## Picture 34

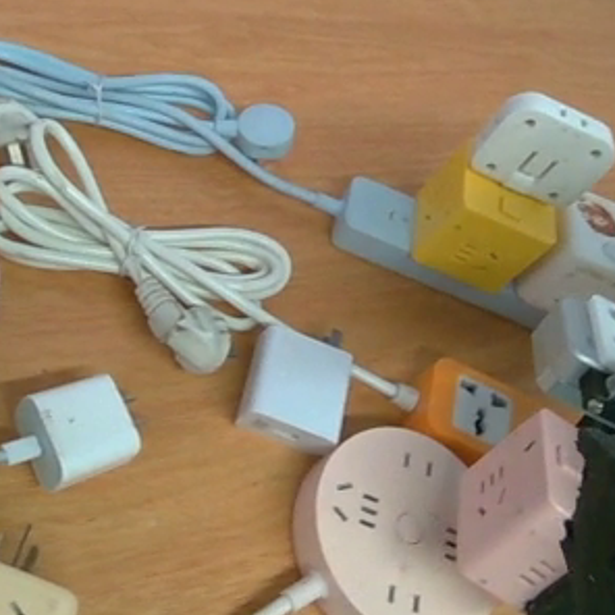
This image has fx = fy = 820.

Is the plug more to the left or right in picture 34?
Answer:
left
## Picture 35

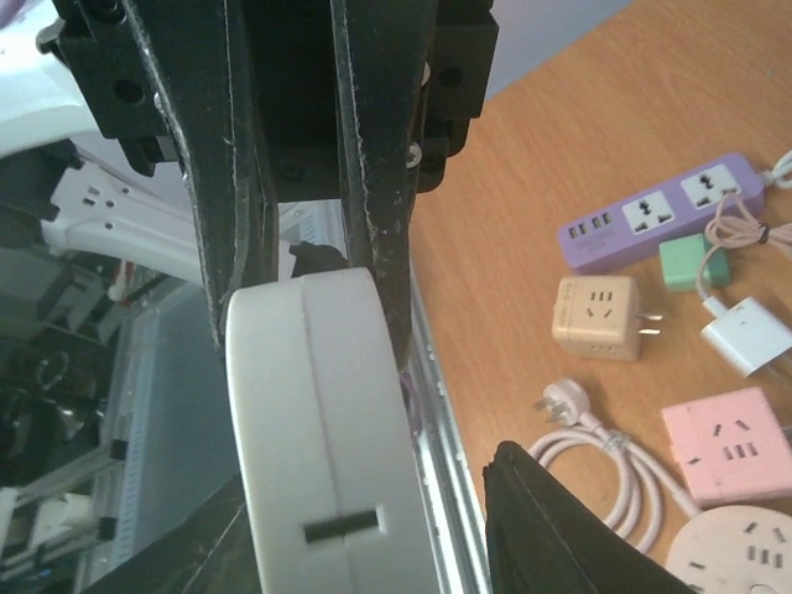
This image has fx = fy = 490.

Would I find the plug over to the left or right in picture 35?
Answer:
right
